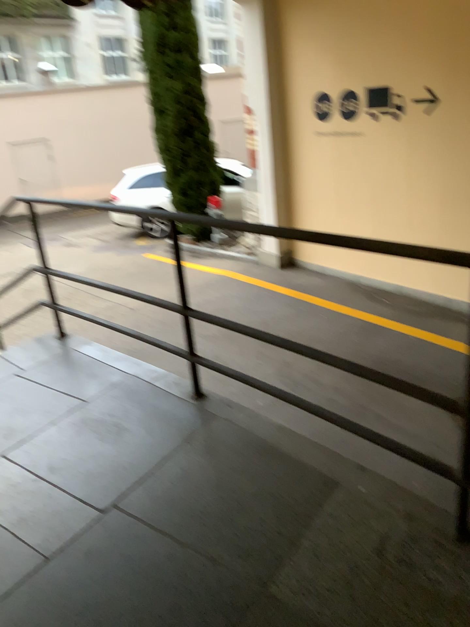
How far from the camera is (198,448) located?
2230 mm

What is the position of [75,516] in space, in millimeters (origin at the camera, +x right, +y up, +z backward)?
(-585, -777, -1916)

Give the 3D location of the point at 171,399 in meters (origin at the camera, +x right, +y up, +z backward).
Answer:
(-0.31, -0.46, -2.60)

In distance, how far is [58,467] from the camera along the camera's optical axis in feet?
7.18

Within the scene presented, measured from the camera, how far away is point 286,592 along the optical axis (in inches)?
60.5

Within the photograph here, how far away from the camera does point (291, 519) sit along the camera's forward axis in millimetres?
1807

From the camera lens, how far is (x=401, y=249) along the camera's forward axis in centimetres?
146

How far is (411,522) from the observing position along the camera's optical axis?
1742mm

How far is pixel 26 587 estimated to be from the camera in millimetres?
1646

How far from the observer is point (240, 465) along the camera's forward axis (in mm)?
2104

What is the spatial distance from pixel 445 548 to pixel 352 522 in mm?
296

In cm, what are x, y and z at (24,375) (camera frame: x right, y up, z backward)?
(-121, -39, -300)

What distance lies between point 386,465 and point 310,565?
1.68 m

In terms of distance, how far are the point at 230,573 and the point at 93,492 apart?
69 centimetres

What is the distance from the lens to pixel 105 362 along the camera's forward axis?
306 cm

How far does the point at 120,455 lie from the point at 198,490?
43 centimetres

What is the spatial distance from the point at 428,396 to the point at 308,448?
2.68ft
